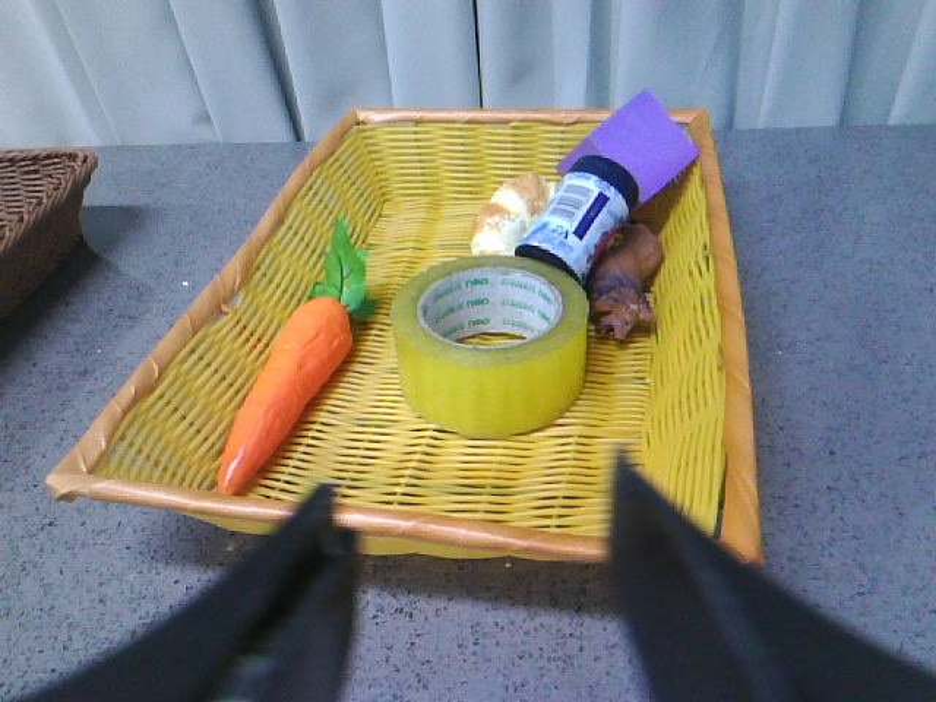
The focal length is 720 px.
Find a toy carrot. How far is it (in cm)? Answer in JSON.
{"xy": [310, 350], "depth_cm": 41.1}
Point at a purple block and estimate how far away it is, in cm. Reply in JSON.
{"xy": [638, 138], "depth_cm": 48.7}
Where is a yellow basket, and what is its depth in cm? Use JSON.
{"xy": [407, 176], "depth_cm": 58.5}
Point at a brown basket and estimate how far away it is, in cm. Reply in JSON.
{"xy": [53, 193], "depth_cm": 53.1}
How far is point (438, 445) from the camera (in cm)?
39.2
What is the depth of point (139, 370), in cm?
36.3
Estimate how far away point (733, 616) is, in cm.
7.4
